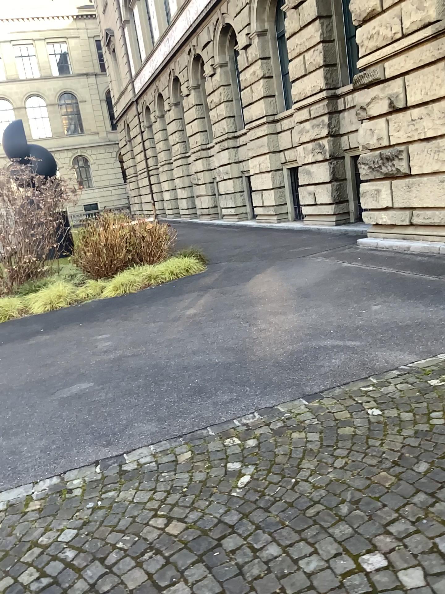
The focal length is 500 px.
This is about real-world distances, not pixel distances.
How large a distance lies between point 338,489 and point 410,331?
233 cm

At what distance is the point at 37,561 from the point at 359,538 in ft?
4.81

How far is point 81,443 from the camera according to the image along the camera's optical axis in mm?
3404

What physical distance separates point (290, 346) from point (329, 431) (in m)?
1.64

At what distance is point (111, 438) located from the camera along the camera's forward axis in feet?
11.1

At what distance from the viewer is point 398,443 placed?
2.75m

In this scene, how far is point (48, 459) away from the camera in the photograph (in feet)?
10.7

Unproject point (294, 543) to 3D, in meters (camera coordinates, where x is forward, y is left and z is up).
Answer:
(2.15, -0.31, -1.09)

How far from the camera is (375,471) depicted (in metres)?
2.54

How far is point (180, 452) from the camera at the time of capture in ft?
10.0

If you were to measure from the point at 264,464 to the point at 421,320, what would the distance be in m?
2.56

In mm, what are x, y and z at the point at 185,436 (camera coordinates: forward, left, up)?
(3264, 236, -956)

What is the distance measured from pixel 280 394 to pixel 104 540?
167cm

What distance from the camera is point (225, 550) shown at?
7.17 feet

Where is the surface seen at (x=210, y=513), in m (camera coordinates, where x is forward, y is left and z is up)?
(2.44, 0.05, -1.09)

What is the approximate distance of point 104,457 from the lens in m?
3.16

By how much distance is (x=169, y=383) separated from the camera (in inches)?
167
